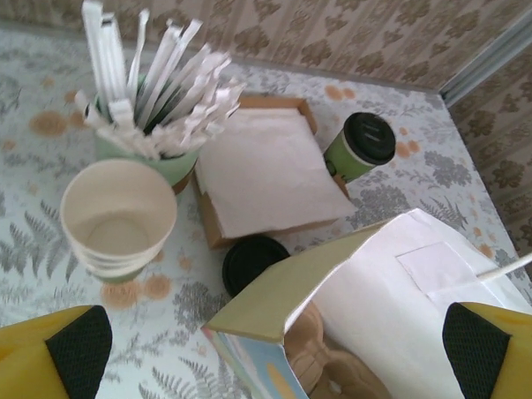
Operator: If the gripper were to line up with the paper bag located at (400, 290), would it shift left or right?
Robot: Right
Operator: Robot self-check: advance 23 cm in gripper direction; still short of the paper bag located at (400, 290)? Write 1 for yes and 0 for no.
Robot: 0
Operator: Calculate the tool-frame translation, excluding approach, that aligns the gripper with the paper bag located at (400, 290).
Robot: Right by 9.1 cm, down by 9.8 cm
